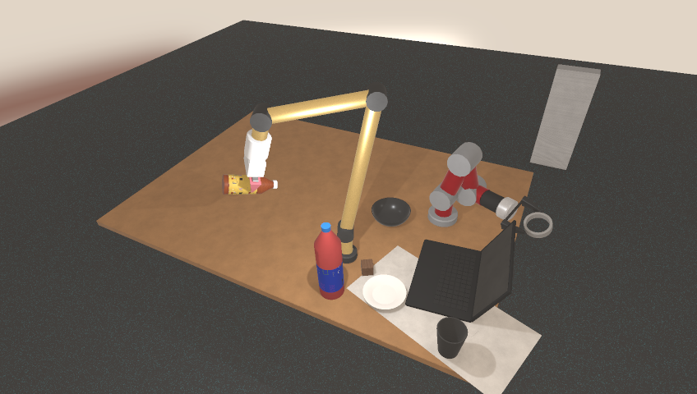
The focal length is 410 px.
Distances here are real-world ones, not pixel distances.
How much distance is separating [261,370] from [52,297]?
1.345 m

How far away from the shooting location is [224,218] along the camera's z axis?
5.839 ft

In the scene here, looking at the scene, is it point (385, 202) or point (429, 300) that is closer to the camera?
point (429, 300)

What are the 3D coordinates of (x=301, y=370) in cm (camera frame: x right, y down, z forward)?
(-22.2, 81.5, 192.1)

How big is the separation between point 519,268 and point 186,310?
1.870 metres

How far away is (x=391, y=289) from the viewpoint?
56.87 inches

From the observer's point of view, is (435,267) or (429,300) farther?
(435,267)

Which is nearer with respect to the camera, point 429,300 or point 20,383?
point 429,300

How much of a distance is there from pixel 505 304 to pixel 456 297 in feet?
3.023

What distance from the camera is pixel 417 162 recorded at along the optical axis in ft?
6.752

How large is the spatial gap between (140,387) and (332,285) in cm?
119.0

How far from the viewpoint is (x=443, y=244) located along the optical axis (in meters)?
1.595

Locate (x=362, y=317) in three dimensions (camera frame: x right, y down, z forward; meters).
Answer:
(0.048, 0.401, 1.364)

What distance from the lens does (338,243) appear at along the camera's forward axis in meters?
1.294

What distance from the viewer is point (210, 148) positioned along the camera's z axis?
2236 millimetres

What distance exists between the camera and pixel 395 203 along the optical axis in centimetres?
176.6

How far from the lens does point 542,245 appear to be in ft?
8.162

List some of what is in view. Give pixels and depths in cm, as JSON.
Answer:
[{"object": "plate", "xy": [384, 291], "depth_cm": 143.7}, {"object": "laptop", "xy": [463, 277], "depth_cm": 146.1}, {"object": "bottle", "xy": [244, 185], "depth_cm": 133.0}, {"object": "cup", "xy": [451, 334], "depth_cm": 126.3}]
